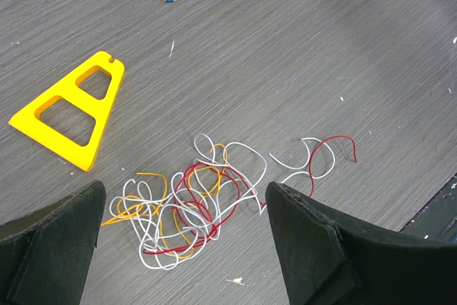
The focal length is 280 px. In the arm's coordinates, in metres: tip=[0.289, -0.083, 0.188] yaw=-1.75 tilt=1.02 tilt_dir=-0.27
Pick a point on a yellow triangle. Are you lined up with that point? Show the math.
Yellow triangle: at (25, 122)
Where the gripper would land if it went straight down: (169, 189)
Offset right in the picture ~ -0.153 m
Offset up in the picture ~ 0.070 m
Picture right, in the arm's axes = (cos(yaw), sin(yaw)) = (cos(-1.75), sin(-1.75)) = (-0.178, -0.984)
Picture up, in the arm's axes = (-sin(yaw), cos(yaw)) = (0.984, -0.178)
Move = offset right * picture right + offset up * picture up = -0.153 * (-0.178, -0.984) + 0.070 * (0.984, -0.178) = (0.096, 0.138) m
New position = tip + move = (0.289, -0.083) + (0.096, 0.138) = (0.385, 0.055) m
Length of the move = sqrt(0.096**2 + 0.138**2) = 0.168 m
Lined up (within 0.02 m)? 0.168 >= 0.02, so no
